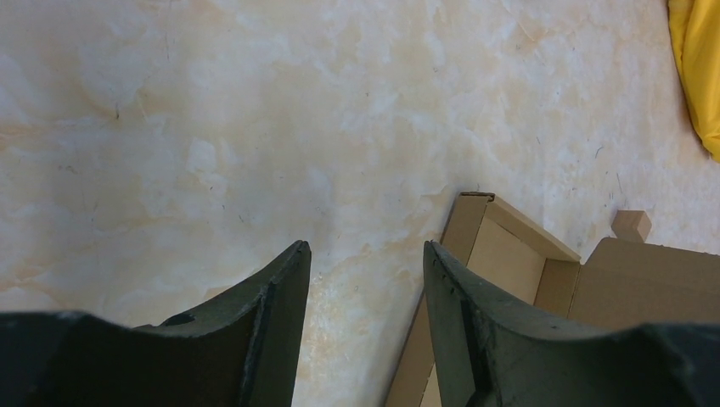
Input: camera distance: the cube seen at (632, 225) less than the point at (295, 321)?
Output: no
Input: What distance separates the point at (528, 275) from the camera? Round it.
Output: around 32 cm
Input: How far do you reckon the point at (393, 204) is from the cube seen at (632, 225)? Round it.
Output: around 29 cm
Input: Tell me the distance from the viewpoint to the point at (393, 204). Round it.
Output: around 25 cm
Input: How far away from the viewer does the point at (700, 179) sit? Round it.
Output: around 53 cm
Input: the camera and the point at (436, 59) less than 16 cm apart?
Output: no
